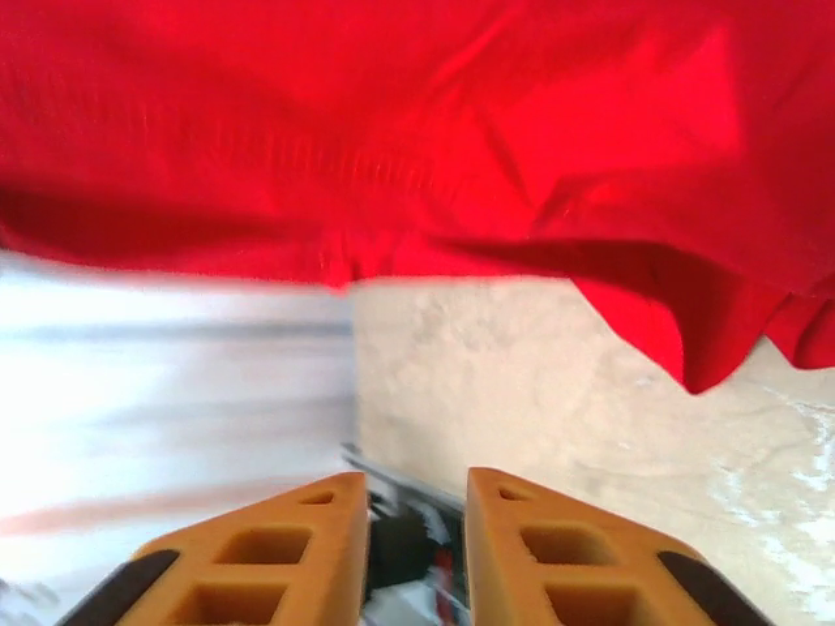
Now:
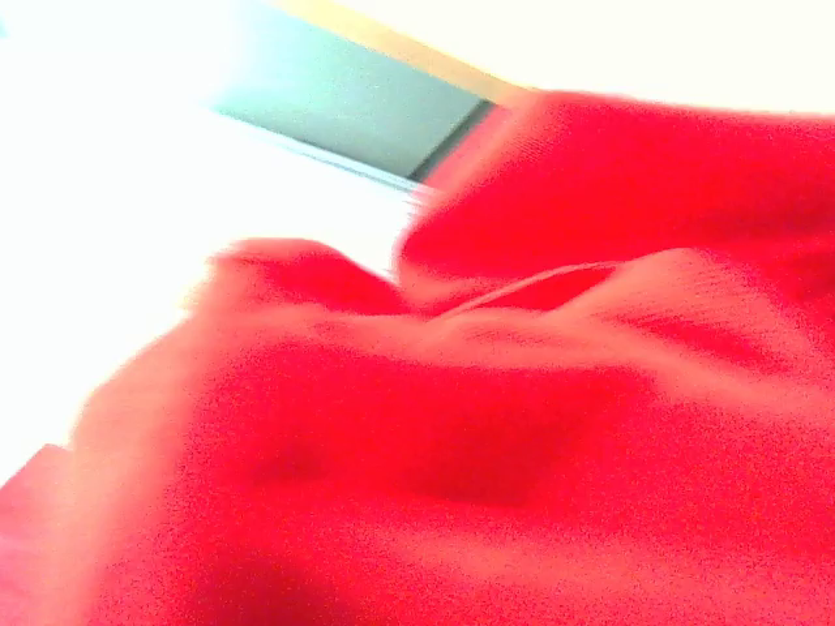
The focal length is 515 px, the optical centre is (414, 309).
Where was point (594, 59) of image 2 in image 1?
out of view
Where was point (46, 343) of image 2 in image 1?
out of view
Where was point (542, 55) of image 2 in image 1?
out of view
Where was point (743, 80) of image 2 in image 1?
out of view
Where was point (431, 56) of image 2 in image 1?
out of view
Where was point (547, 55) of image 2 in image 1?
out of view
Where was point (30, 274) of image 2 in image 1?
out of view
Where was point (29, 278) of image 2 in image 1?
out of view
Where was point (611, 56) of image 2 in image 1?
out of view
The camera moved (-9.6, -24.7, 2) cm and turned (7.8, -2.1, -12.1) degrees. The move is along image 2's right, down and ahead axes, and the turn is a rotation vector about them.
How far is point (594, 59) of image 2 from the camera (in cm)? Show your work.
In image 1: out of view, so can't triangulate
Depth ≈ 61.3 cm
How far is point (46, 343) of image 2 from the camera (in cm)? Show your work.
In image 1: out of view, so can't triangulate
Depth ≈ 62.1 cm
